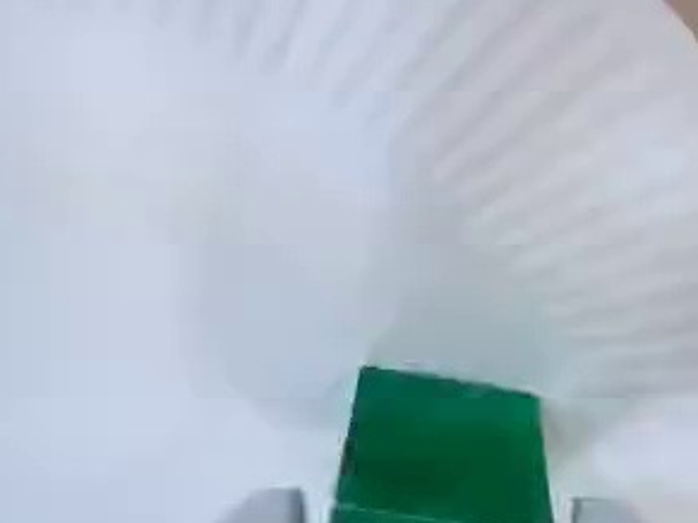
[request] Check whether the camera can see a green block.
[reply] Yes
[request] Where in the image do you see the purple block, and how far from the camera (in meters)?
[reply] The camera can't see the purple block from here.
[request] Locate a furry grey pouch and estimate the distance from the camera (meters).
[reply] I don't see the furry grey pouch anywhere in the frame.
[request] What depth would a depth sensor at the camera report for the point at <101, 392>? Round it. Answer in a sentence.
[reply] It's about 0.12m away.
